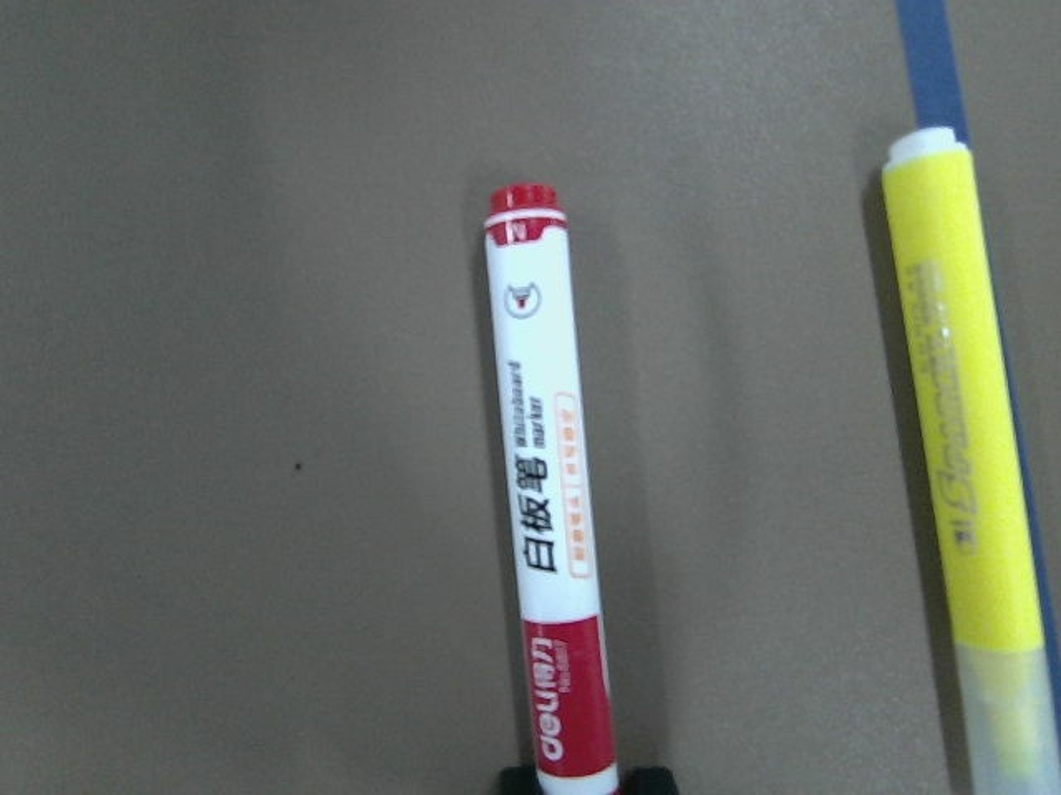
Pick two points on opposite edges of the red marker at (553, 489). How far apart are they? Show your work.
Actual span ≈ 1.4 cm
Edge pixels: (509, 494), (588, 486)
Apparent span = √((588 - 509)² + (494 - 486)²) = 79 px
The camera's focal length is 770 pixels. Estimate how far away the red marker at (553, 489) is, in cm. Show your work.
Distance = focal length × actual span / apparent span = 770 × 1.4 / 79 = 13.6 cm
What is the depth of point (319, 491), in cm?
15.1
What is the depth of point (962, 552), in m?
0.142
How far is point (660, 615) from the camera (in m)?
0.151
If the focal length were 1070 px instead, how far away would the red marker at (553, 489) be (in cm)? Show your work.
Distance = focal length × actual span / apparent span = 1070 × 1.4 / 79 = 19.0 cm
